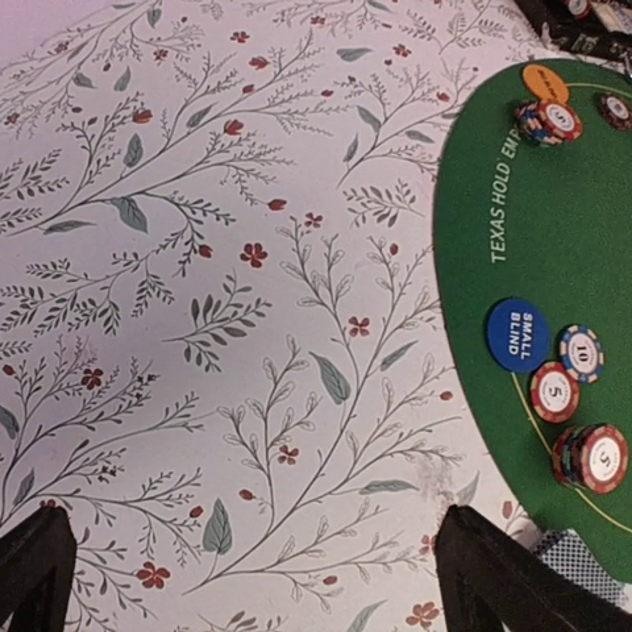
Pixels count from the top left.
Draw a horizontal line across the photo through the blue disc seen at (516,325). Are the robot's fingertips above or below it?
Below.

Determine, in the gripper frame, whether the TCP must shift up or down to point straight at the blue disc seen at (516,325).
Down.

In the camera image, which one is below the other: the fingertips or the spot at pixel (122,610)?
The spot at pixel (122,610).

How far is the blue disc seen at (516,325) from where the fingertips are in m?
0.235 meters.

